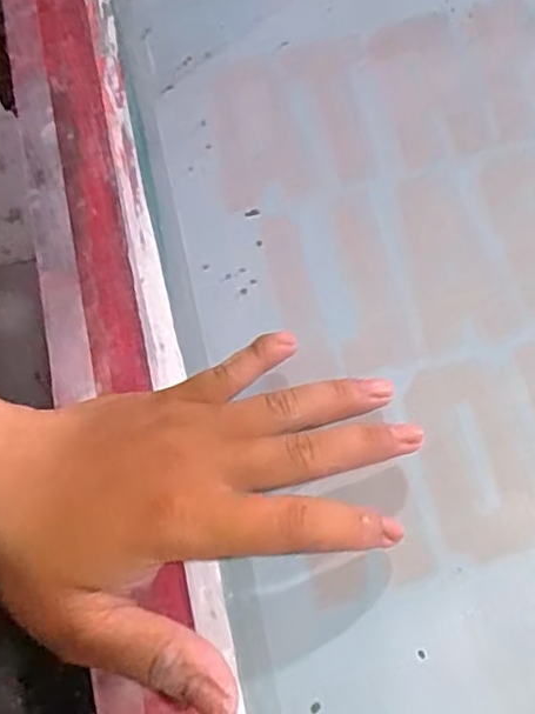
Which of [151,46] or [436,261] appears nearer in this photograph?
[436,261]

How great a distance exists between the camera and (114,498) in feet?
0.69

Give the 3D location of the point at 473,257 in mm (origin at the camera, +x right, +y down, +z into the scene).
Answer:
(85, -41, 259)

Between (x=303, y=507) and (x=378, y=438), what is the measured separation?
0.114 feet

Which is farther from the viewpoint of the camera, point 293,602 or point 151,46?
point 151,46

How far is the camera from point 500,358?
245 millimetres

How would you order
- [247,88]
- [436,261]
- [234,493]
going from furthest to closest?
[247,88], [436,261], [234,493]

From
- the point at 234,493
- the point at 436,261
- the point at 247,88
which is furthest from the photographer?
the point at 247,88

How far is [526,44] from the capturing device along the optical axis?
28.0cm

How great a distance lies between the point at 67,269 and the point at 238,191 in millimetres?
76

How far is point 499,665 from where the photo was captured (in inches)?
8.56

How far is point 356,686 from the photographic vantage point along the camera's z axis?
223mm

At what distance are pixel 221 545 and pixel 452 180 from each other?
0.563 ft

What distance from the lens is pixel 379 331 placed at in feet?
0.83

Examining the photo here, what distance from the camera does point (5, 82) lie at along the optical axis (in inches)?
14.14

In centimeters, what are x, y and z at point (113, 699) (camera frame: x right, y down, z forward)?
(-4.9, 11.3, 23.3)

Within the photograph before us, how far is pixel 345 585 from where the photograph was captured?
0.758 feet

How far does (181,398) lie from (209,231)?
0.08m

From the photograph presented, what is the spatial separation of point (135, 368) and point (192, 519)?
78 mm

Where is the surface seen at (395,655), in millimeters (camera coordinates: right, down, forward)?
(45, 101, 224)

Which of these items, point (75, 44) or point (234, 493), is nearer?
point (234, 493)

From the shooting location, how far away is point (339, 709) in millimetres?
223

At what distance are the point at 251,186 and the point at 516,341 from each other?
4.98 inches
